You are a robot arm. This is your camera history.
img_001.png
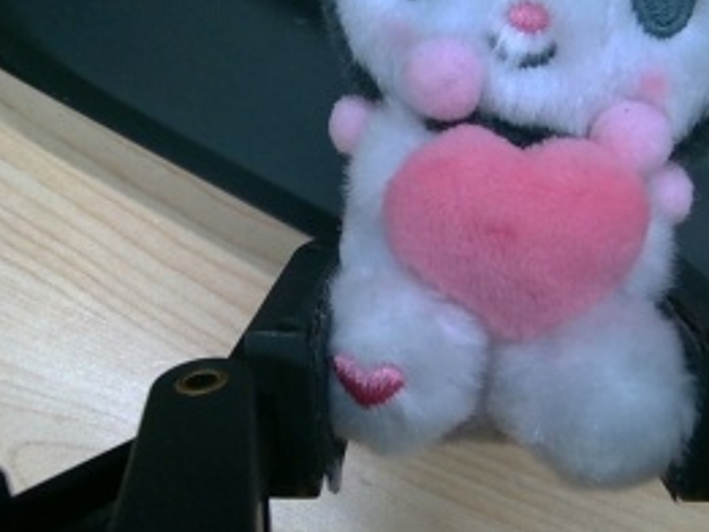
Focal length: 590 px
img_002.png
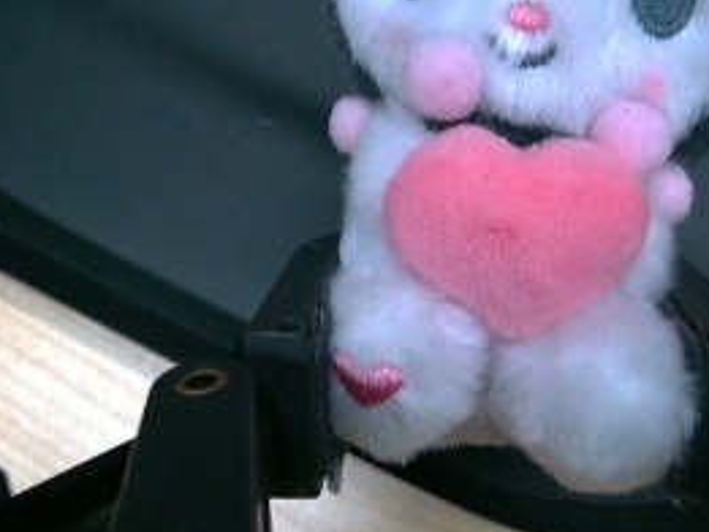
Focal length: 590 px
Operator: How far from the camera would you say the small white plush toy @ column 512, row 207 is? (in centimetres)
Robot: around 6.0 cm
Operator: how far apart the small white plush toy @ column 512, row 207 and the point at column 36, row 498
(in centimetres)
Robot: around 5.9 cm
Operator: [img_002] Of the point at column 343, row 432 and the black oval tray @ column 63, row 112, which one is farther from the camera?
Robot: the black oval tray @ column 63, row 112
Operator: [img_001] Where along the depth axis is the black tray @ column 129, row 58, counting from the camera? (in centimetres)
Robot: around 19.1 cm
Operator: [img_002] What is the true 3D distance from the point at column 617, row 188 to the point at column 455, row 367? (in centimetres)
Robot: around 2.7 cm
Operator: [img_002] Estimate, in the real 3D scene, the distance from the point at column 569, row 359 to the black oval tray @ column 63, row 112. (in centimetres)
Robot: around 15.3 cm
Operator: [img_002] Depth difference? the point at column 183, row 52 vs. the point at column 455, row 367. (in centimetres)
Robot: around 9.6 cm
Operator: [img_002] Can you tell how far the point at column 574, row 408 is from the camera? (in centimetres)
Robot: around 6.4 cm
